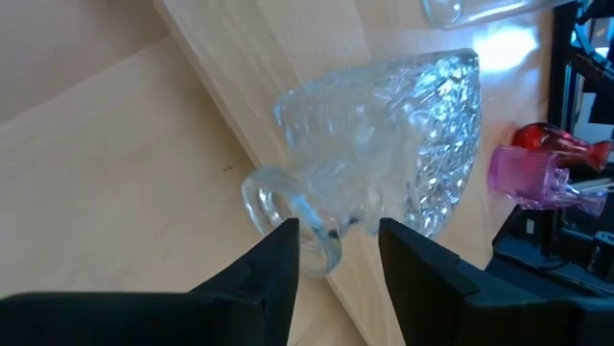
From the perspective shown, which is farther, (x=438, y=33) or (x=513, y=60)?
(x=513, y=60)

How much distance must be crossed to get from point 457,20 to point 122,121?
295mm

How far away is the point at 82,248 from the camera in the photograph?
146 millimetres

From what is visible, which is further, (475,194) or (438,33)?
(475,194)

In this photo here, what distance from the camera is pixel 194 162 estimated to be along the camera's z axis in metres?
0.17

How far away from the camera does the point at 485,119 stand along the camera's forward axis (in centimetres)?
38.2

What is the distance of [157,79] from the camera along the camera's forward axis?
5.85 inches

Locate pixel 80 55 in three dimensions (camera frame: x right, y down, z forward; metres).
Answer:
(-0.096, -0.050, 0.129)

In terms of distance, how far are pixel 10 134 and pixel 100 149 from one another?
3.0 centimetres

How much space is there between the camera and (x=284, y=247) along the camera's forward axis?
0.08m

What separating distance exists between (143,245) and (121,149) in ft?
0.17

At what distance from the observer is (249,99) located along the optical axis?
5.76 inches

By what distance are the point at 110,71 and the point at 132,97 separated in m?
0.01

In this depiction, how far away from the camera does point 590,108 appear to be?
0.53m

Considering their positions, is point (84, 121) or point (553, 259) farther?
point (553, 259)

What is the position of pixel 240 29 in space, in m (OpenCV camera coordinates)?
(-0.030, -0.064, 0.136)

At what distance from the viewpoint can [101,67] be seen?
134mm

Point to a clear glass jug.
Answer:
(385,144)
